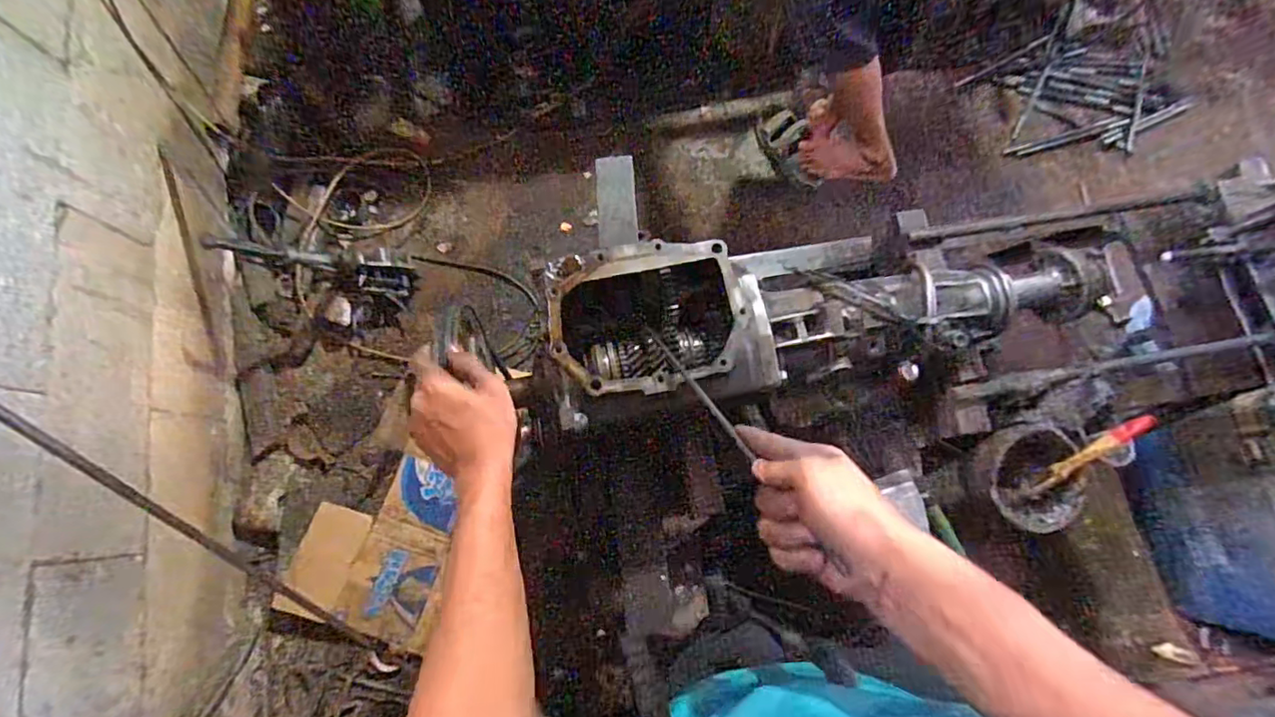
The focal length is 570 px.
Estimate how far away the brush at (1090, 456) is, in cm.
66.5
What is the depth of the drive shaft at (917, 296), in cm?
65.4
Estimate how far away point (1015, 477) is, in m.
0.672
